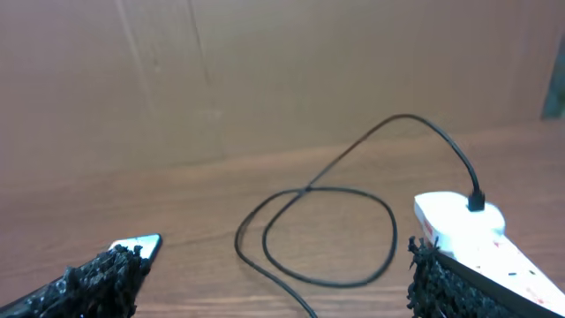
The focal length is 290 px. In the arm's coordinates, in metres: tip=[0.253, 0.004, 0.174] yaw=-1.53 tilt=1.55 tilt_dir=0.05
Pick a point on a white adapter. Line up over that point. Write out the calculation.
White adapter: at (468, 232)
Where the gripper would land: below the picture
Offset right in the picture ≈ 0.162 m
Offset up in the picture ≈ 0.148 m
Picture right, in the arm's axes = (cos(yaw), sin(yaw)) = (cos(-1.53), sin(-1.53)) = (0.041, -0.999)
Picture up, in the arm's axes = (-sin(yaw), cos(yaw)) = (0.999, 0.041)
Move = offset right × picture right + offset up × picture up = 0.162 × (0.041, -0.999) + 0.148 × (0.999, 0.041) = (0.154, -0.156) m
Target = tip + move = (0.253, 0.004) + (0.154, -0.156) = (0.407, -0.152) m
Distance to move = √(0.154² + (-0.156)²) = 0.219 m
Lined up before the move (within 0.02 m)? 0.219 ≥ 0.02, so no
